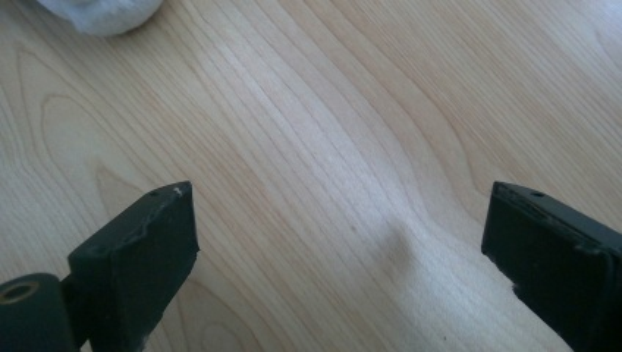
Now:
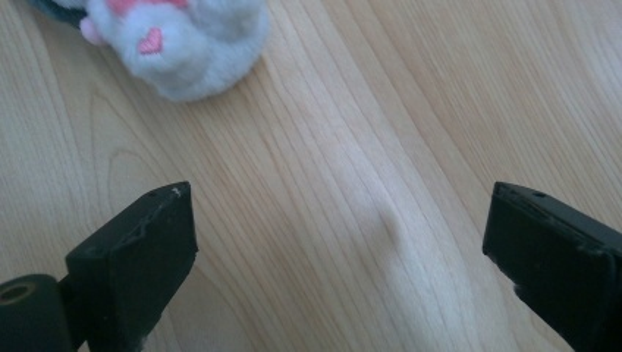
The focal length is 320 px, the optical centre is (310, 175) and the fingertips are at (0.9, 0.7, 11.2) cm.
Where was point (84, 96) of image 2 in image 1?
[10, 54]
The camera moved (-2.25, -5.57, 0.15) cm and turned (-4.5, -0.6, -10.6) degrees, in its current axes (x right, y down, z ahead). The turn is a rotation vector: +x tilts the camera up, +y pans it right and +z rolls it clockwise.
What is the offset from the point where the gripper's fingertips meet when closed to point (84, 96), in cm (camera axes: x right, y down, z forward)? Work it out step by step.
Same point in image 1: (10, 54)
Lens distortion: small
With the camera's turn undone = (10, 54) rotated by (4.5, 0.6, 10.6) degrees = (35, -30)
Disparity in y = -30 - 96 = -126 px
Pixels from centre = -30 - 175 = -205 px
Depth = (focal length * move down - pixels from centre * move ahead) / disparity = (320 * (-5.57) - (-205) * 0.15) / (-126) = (-1782.4 - (-30.75)) / (-126) = -1751.65 / (-126) = 13.9 cm
Right of the camera = (x - centre x) * depth / focal length = (84 - 310) * 13.9 / 320 = -9.8 cm
Down from the camera = (y - centre y) * depth / focal length = (96 - 175) * 13.9 / 320 = -3.4 cm
From the fingertips = (right, down, depth) - fingertips = (-9.8, -3.4, 13.9) - (0.9, 0.7, 11.2) = (-10.7, -4.1, 2.7) cm
Between the fingers? no
